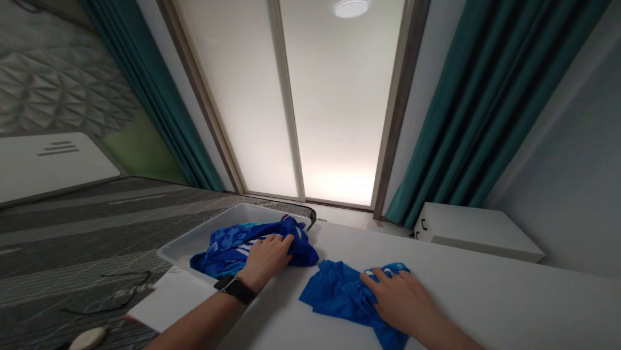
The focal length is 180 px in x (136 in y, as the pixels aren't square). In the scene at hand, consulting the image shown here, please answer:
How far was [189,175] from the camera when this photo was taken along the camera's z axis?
90.07 inches

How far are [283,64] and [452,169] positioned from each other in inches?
57.91

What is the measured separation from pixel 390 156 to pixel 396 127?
26.0cm

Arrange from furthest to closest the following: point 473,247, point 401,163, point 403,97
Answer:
1. point 401,163
2. point 403,97
3. point 473,247

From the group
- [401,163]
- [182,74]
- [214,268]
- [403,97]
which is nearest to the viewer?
[214,268]

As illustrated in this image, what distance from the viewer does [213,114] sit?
1.87 meters

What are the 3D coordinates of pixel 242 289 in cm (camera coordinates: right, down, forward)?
(-11.3, 25.3, 27.8)

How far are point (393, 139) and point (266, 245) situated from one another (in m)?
1.24

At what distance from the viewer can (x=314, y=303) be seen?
12.83 inches

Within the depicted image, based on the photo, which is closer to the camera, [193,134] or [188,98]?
[188,98]

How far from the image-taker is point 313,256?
43.0cm

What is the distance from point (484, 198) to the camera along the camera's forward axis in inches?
44.05

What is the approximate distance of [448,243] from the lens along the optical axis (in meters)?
0.82

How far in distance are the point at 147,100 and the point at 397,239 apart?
253.9 cm

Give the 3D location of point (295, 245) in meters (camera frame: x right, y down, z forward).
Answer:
(-0.039, 0.242, 0.441)

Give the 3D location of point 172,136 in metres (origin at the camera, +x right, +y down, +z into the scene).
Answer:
(-1.472, -0.535, 2.014)

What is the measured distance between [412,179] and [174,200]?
1.73m

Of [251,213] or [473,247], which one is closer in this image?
[251,213]

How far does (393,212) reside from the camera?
1475 mm

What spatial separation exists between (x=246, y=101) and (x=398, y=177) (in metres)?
1.51

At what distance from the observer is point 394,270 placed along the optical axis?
0.35 meters

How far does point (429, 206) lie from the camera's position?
47.66 inches
